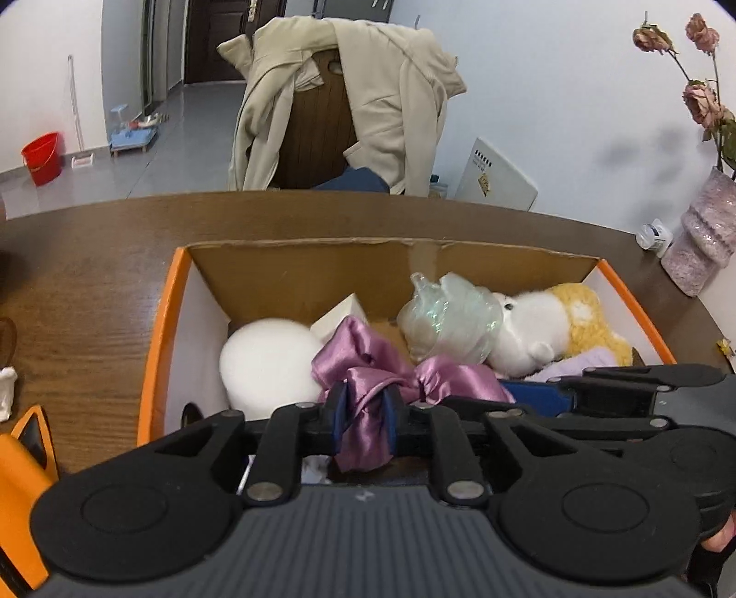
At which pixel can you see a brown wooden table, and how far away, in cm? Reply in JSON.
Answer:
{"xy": [92, 275], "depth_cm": 21.7}

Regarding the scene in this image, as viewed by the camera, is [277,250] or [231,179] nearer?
[277,250]

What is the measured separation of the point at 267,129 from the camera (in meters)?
0.680

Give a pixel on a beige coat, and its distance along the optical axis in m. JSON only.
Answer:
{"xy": [377, 100], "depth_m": 0.708}

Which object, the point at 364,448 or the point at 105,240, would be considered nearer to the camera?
the point at 364,448

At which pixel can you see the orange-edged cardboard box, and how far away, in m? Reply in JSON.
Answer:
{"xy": [166, 303], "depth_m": 0.135}

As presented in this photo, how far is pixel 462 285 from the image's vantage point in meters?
0.208

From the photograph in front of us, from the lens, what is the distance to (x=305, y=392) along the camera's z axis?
0.166 meters

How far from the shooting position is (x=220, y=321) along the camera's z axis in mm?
192

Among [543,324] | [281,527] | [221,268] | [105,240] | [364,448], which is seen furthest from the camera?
[105,240]

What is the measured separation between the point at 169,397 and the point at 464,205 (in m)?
0.379

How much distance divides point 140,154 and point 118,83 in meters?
0.666

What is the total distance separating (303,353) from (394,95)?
75.6 centimetres

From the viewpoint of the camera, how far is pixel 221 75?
10.350 ft

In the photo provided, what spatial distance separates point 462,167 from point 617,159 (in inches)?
30.11

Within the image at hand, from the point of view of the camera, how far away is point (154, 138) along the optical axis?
6.530 feet

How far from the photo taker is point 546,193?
0.903 meters

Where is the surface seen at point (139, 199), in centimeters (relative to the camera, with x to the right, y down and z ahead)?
(-24.1, -11.4, 29.3)

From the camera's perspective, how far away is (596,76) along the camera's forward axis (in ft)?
2.011

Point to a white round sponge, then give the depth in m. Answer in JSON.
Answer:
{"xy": [265, 363], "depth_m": 0.169}

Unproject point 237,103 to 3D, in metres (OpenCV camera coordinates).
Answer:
(-1.234, -1.929, 2.676)
